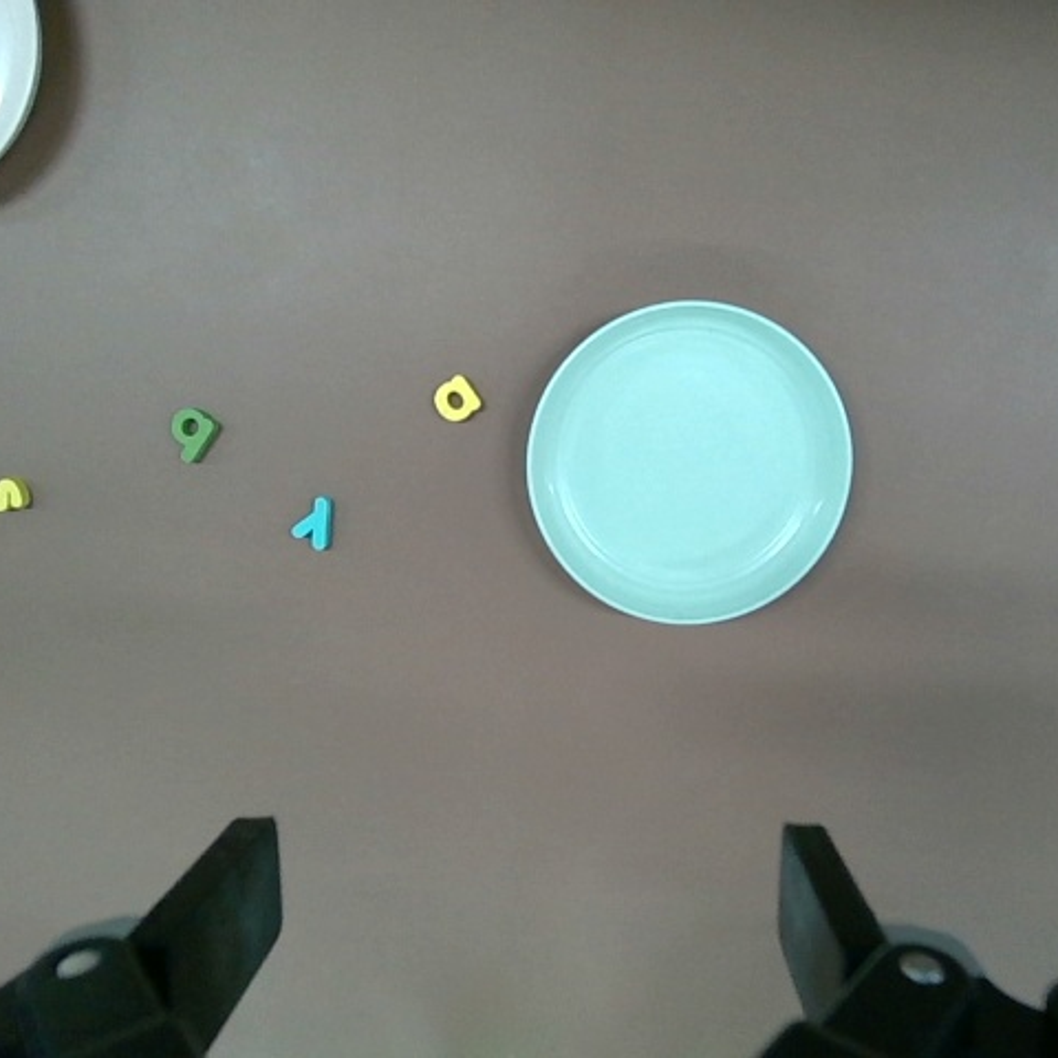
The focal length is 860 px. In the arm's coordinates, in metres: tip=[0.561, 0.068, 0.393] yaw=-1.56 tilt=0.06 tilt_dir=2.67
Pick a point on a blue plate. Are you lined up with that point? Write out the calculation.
Blue plate: pixel (688, 463)
Going straight down, the gripper lands at: (588, 520)
Error right in the picture ≈ 0.063 m
Error up in the picture ≈ 0.035 m
Picture right, in the arm's axes = (cos(yaw), sin(yaw)) = (cos(-1.56), sin(-1.56)) = (0.011, -1.000)
Picture up, in the arm's axes = (-sin(yaw), cos(yaw)) = (1.000, 0.011)
Move = error right × picture right + error up × picture up = 0.063 × (0.011, -1.000) + 0.035 × (1.000, 0.011) = (0.036, -0.063) m
Goal = tip + move = (0.561, 0.068) + (0.036, -0.063) = (0.597, 0.005) m
Distance to move = √(0.036² + (-0.063)²) = 0.073 m
Lined up (within 0.02 m)? 0.073 ≥ 0.02, so no
